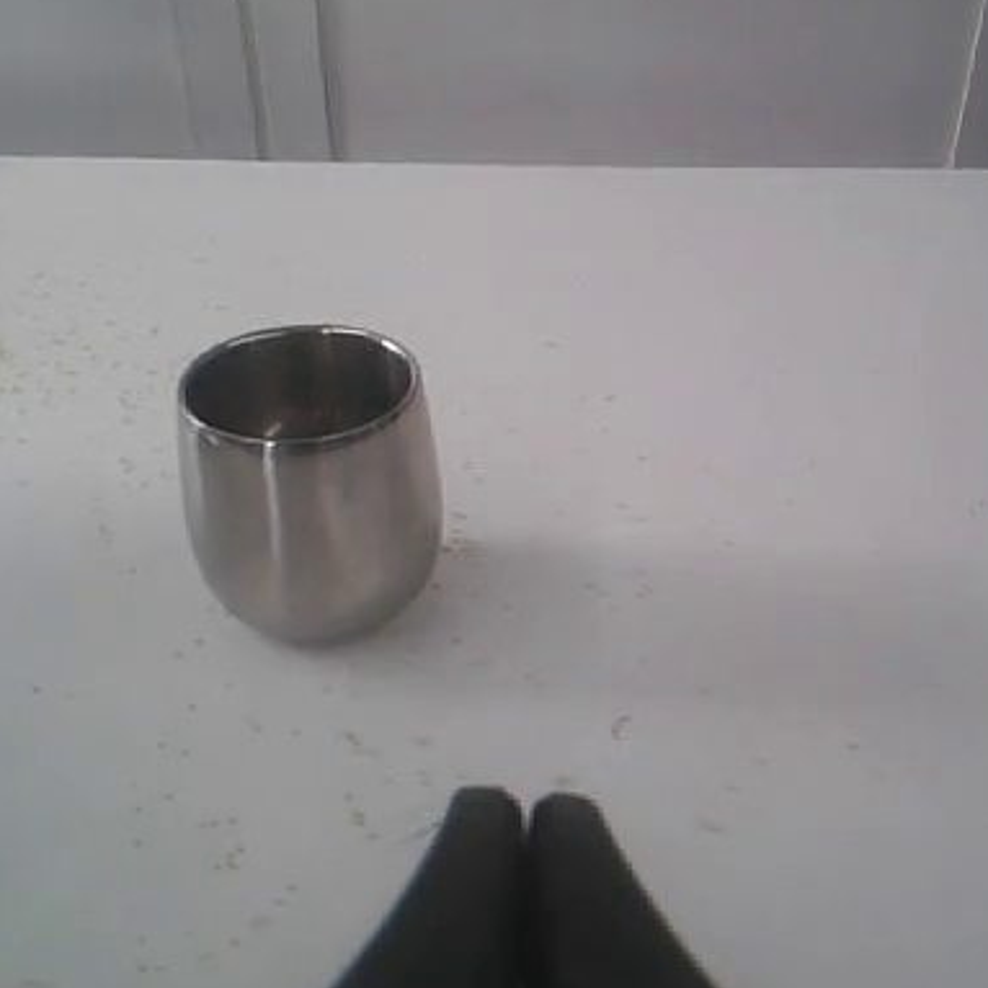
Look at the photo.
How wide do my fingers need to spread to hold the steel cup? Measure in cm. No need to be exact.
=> Approximately 7 cm
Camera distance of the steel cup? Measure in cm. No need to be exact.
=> Approximately 35 cm
